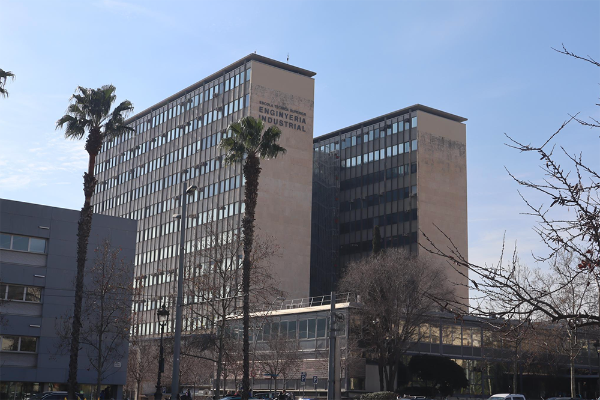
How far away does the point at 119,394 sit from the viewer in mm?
45156

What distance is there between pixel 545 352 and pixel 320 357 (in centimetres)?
1901

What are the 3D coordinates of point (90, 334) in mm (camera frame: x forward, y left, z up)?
(42969, 13170, -8446)

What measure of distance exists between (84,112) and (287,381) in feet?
114

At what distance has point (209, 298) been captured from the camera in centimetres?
4934

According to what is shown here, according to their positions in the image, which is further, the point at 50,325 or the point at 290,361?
the point at 290,361

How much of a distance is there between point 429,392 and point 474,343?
8.53 meters

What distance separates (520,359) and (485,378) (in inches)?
310

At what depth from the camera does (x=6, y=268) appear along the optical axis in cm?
4022

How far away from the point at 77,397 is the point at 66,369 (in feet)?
30.8

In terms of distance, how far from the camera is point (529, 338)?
43.4 m

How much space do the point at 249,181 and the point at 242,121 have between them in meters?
4.10

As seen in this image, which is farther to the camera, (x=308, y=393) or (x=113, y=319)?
(x=308, y=393)

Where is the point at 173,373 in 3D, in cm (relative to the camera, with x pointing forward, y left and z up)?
(3166, 586, -806)

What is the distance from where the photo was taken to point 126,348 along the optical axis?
149 ft

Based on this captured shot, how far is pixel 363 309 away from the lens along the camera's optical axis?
55.8m

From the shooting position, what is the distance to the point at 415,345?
185 ft

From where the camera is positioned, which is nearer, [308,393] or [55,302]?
[55,302]

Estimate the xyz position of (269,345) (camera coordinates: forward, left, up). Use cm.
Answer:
(5931, 269, -1260)

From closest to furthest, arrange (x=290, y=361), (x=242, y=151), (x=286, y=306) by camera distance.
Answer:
(x=242, y=151), (x=290, y=361), (x=286, y=306)

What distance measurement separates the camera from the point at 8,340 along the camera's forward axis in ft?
133

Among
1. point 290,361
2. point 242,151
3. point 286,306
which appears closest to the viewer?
point 242,151

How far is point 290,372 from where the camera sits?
59.4 metres
